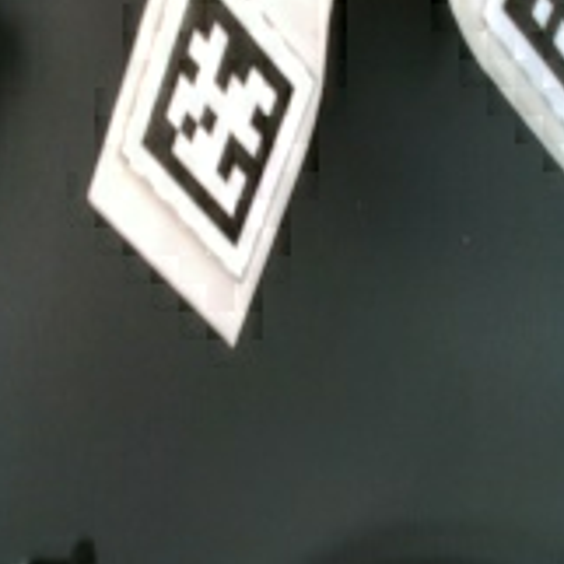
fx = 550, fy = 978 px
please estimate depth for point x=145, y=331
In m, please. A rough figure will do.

0.15 meters

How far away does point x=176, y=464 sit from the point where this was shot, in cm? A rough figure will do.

15 centimeters

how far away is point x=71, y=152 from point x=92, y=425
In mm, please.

41 millimeters

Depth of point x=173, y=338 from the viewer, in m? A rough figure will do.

0.15 meters

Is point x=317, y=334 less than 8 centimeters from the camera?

no

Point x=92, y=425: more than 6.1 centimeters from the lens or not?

yes

